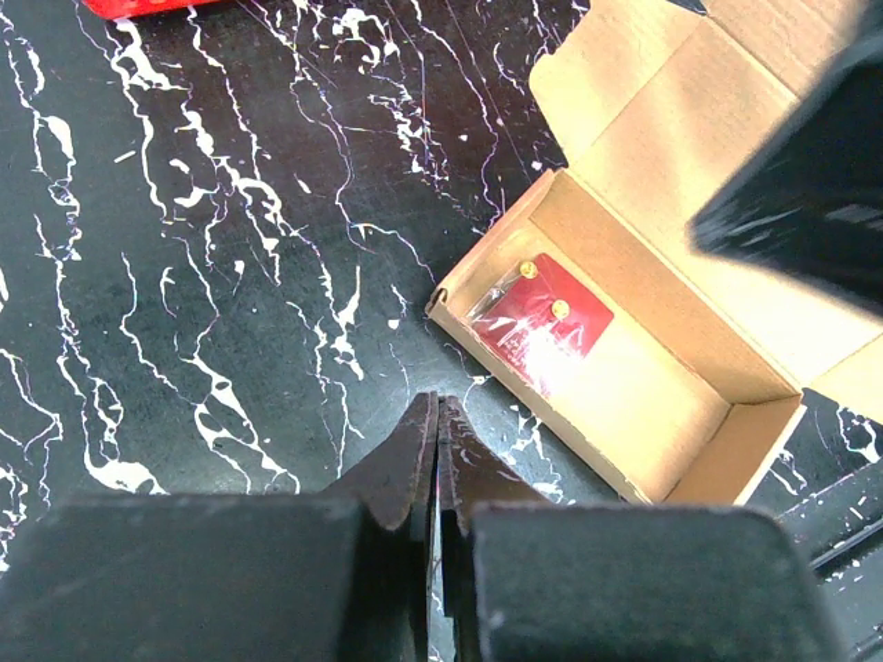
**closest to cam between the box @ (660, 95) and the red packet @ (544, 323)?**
The box, it seems.

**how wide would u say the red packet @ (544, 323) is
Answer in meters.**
roughly 0.06 meters

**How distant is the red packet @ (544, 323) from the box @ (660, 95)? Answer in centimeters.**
Close to 13 centimeters.

